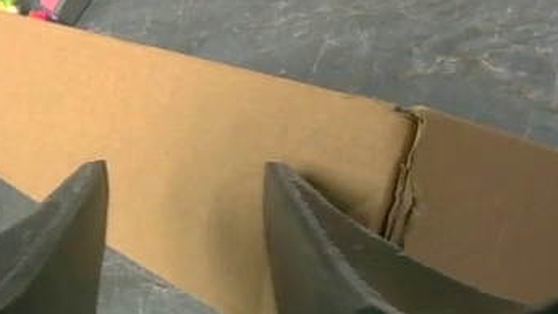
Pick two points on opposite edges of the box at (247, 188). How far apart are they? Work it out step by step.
True size ~ 5.9 cm
Endpoints: (218, 312), (275, 77)
Apparent size = sqrt((275 - 218)**2 + (312 - 77)**2) = 242 px
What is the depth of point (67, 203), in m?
0.114
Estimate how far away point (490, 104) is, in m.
0.317
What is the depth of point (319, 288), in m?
0.078
